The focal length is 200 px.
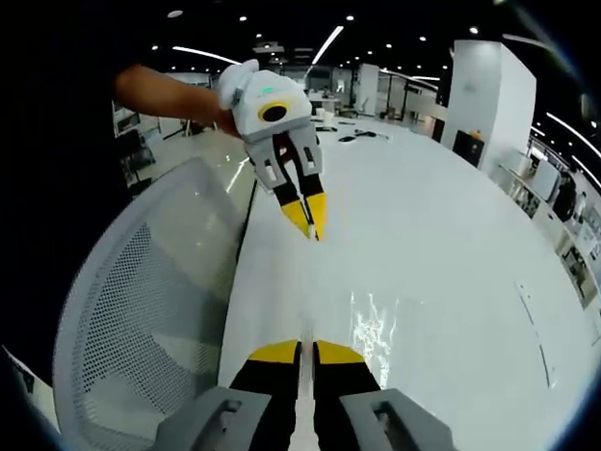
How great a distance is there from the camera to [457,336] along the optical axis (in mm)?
197

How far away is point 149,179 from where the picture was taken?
242.9 cm

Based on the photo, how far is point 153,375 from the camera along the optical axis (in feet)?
0.397

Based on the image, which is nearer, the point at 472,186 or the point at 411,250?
the point at 411,250

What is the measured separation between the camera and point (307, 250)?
33.2cm

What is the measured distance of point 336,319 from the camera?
0.777 feet

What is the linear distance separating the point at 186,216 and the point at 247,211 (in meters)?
0.154

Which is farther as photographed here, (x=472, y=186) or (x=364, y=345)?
(x=472, y=186)

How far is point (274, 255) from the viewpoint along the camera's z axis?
0.321 meters

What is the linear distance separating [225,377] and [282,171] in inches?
9.68

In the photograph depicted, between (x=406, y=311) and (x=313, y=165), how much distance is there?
0.231m

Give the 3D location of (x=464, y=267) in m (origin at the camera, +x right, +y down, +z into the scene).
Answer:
(0.323, 0.074, 0.299)

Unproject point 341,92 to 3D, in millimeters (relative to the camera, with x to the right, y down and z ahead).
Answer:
(1135, -3836, 4876)

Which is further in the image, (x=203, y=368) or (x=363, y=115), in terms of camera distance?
(x=363, y=115)

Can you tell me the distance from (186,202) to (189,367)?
23.7cm

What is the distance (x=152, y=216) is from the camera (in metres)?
0.225

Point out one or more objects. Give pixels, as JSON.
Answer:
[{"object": "dark ceiling", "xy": [284, 25]}, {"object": "white mesh office chair", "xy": [139, 313]}]

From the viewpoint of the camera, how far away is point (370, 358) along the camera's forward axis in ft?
0.636
